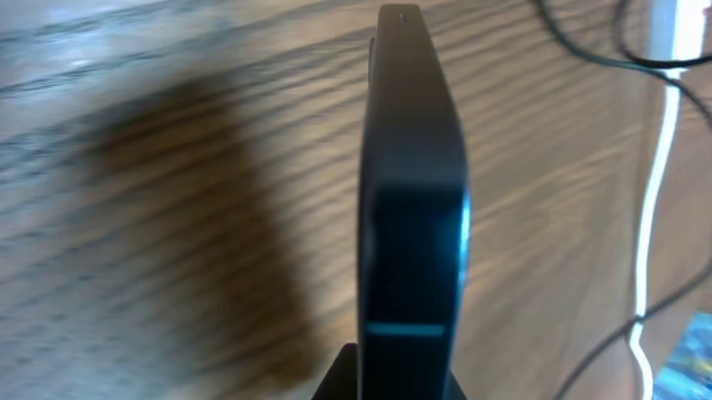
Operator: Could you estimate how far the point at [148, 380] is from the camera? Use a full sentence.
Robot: Seen from the camera, the point at [148, 380] lies at a depth of 13.4 cm.
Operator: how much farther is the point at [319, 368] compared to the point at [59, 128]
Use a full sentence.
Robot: Along the optical axis, the point at [319, 368] lies beyond the point at [59, 128] by 6.8 cm.
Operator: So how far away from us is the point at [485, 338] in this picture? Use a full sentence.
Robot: In this image, the depth of the point at [485, 338] is roughly 26.3 cm.
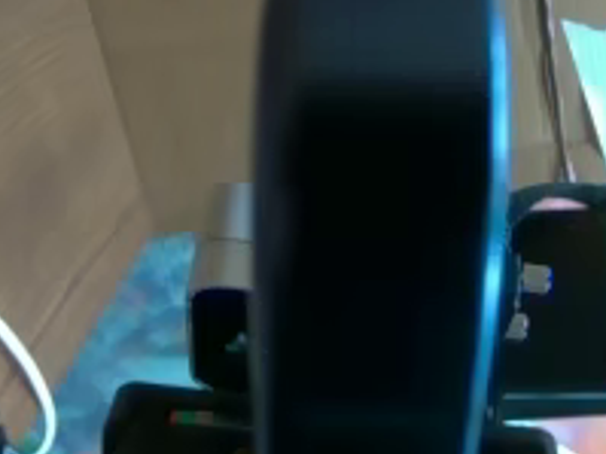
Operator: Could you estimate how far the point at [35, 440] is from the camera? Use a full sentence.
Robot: Seen from the camera, the point at [35, 440] lies at a depth of 79.5 cm.
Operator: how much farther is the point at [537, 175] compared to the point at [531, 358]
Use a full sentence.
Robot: Along the optical axis, the point at [537, 175] lies beyond the point at [531, 358] by 72.1 cm.
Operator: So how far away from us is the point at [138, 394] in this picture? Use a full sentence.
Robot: In this image, the depth of the point at [138, 394] is roughly 23.0 cm.
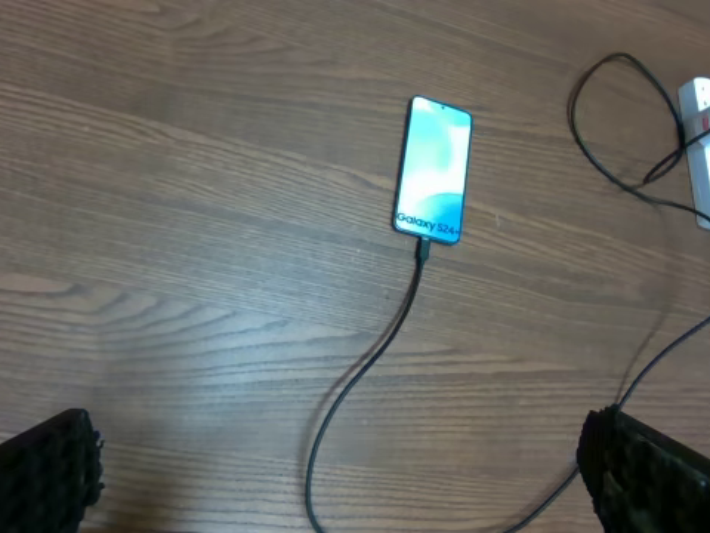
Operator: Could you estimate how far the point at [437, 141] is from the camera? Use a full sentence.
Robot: Seen from the camera, the point at [437, 141] lies at a depth of 52.4 cm.
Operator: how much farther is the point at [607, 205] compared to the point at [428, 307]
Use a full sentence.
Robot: Along the optical axis, the point at [607, 205] lies beyond the point at [428, 307] by 11.0 cm.
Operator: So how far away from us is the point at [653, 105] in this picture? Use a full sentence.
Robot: In this image, the depth of the point at [653, 105] is roughly 66.4 cm.
